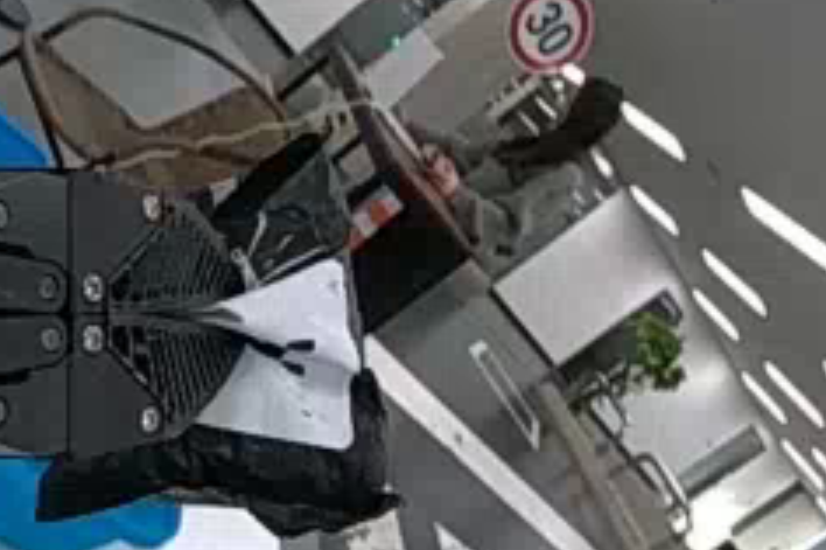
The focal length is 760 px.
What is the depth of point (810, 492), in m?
7.442
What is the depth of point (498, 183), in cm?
248.4
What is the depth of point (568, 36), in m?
3.968
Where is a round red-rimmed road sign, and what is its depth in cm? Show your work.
Pixel: (547, 29)
Edges: (509, 26), (593, 26)
Size in pixels = 593 − 509 = 84 px
Physical size ≈ 43.8 cm
Depth = focal length × physical size ÷ size in pixels = 760 × 43.8 ÷ 84 = 396.3 cm
